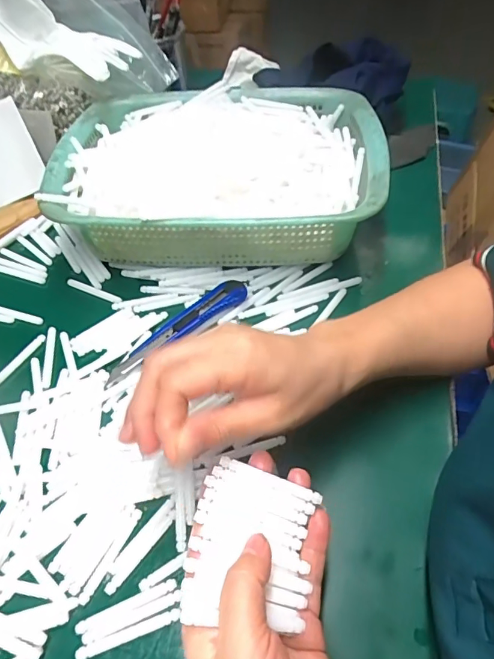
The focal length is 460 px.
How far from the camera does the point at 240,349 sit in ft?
0.78

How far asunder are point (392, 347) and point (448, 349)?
0.176ft

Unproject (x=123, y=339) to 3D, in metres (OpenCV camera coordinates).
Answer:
(-0.104, 0.008, 0.388)

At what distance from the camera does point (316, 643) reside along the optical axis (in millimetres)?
229

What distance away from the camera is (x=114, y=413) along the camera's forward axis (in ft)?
1.13

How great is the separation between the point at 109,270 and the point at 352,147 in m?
0.27

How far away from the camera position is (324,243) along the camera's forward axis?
1.299ft

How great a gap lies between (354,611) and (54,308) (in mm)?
331

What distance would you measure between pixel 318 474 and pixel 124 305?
0.723 feet

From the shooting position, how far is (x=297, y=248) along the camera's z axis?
401mm

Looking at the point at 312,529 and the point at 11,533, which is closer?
the point at 312,529

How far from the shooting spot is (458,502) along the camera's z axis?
24.0 cm

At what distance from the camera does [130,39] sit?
523 millimetres

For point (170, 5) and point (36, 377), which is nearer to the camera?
point (36, 377)

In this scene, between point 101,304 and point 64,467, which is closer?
point 64,467

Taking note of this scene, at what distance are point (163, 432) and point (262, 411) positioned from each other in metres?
0.05

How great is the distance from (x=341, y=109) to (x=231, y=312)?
245mm

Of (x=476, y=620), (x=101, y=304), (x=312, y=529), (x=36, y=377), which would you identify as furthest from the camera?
(x=101, y=304)

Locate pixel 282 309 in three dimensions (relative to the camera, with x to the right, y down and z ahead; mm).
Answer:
(31, -17, 405)

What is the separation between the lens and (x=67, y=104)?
48.0 cm

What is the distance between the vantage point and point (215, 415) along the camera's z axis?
0.780ft

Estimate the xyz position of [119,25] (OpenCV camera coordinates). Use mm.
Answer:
(-141, -337, 513)

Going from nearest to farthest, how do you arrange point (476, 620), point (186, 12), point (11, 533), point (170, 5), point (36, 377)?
1. point (476, 620)
2. point (11, 533)
3. point (36, 377)
4. point (170, 5)
5. point (186, 12)
